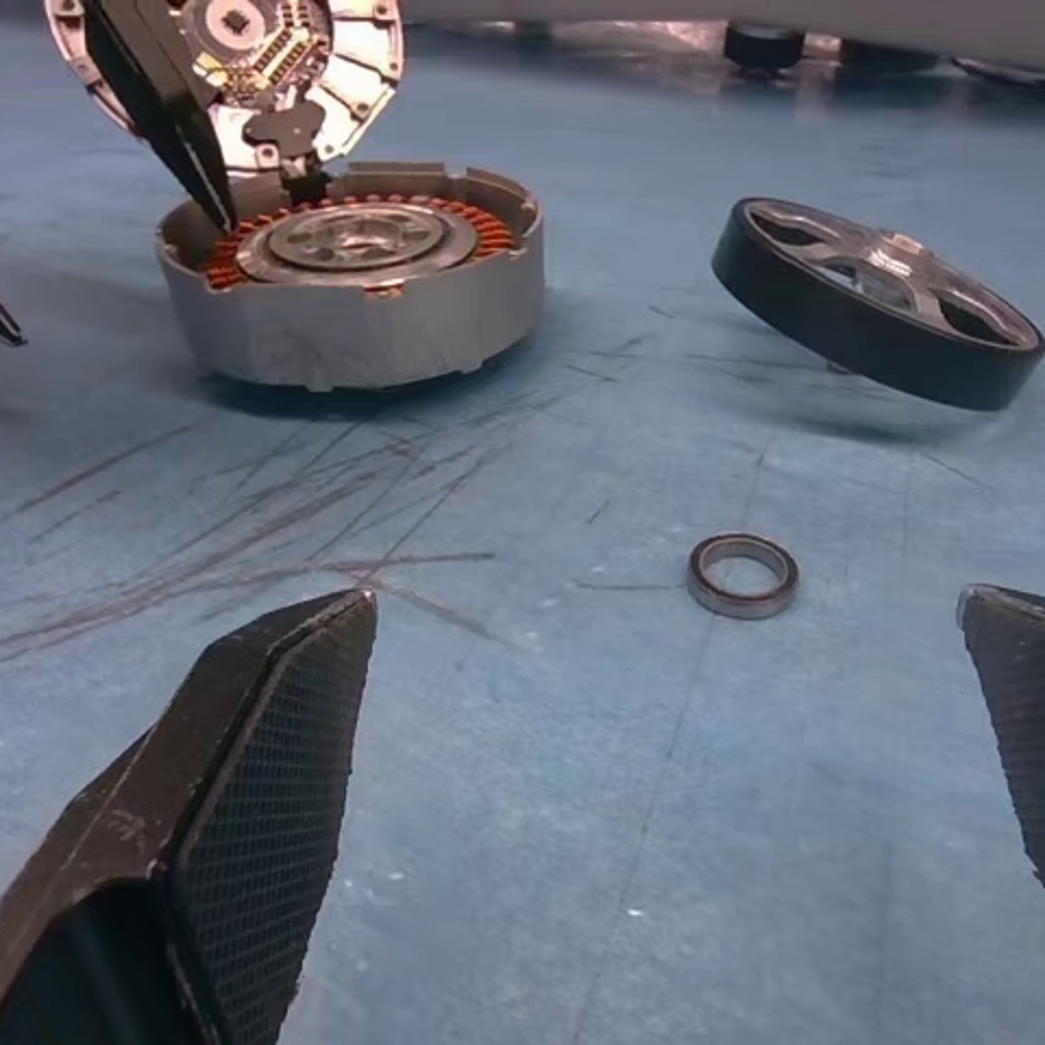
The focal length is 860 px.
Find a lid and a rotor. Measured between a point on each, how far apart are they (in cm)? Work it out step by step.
Lid: at (223, 33), depth ≈ 24.6 cm
Rotor: at (876, 308), depth ≈ 18.7 cm
Gap in the image plane ≈ 19.3 cm
Depth gap = 24.6 - 18.7 = 5.9 cm
Straight-line distance = √(gap in the image plane² + depth gap²) = √(19.3² + 5.9²) = 20.2 cm
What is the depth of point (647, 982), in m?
0.106
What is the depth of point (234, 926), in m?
0.065
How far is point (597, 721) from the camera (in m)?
0.138
